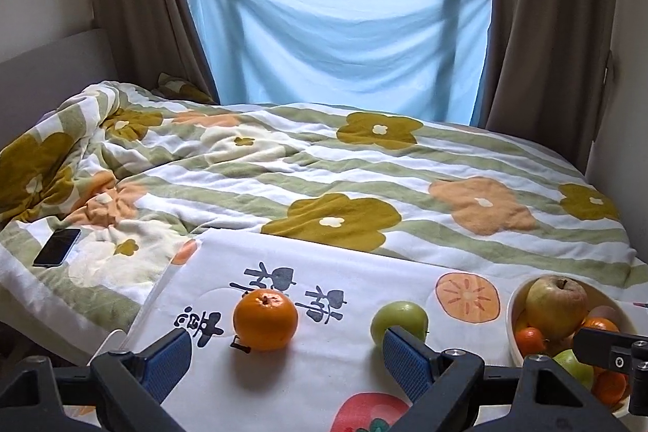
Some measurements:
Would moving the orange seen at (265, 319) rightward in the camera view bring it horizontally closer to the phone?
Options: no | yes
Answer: no
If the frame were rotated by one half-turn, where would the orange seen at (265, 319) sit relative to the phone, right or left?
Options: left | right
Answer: left
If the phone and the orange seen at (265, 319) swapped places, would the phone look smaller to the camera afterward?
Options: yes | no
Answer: no
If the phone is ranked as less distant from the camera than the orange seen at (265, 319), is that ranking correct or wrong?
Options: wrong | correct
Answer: wrong
